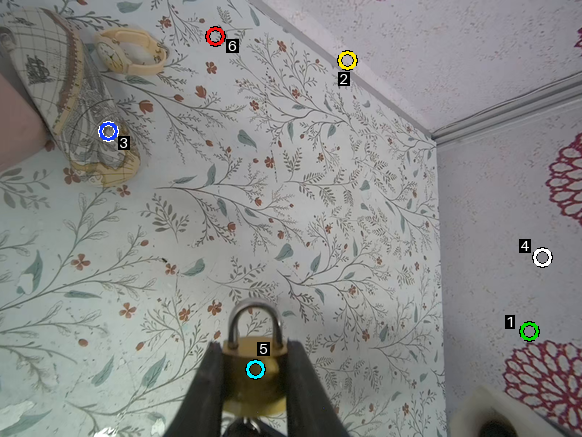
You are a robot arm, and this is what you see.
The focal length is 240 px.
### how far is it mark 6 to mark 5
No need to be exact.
39 centimetres.

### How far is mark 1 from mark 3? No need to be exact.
76 centimetres.

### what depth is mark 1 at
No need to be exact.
54 centimetres.

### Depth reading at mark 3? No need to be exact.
21 centimetres.

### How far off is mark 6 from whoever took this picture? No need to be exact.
33 centimetres.

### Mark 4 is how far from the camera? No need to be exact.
55 centimetres.

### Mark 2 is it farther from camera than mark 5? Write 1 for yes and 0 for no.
1

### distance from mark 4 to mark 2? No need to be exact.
53 centimetres.

